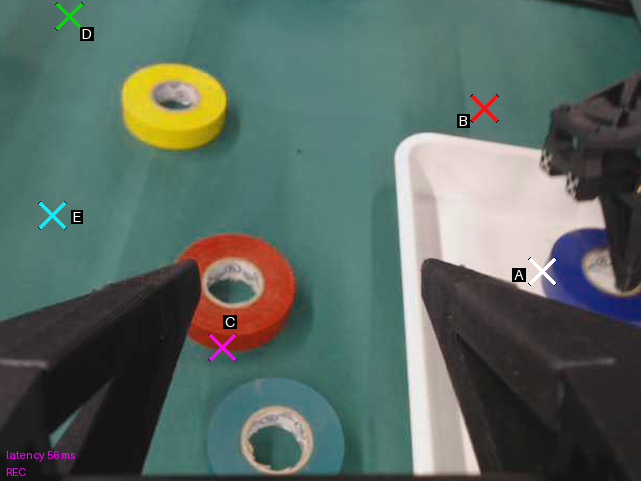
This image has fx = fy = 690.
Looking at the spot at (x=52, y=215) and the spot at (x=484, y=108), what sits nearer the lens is the spot at (x=52, y=215).
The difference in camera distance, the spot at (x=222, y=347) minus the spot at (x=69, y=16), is -6.1 in.
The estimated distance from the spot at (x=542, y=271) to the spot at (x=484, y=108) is 6.4 in.
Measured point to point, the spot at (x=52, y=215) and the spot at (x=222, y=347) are 5.4 in apart.
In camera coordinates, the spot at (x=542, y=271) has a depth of 18.3 in.
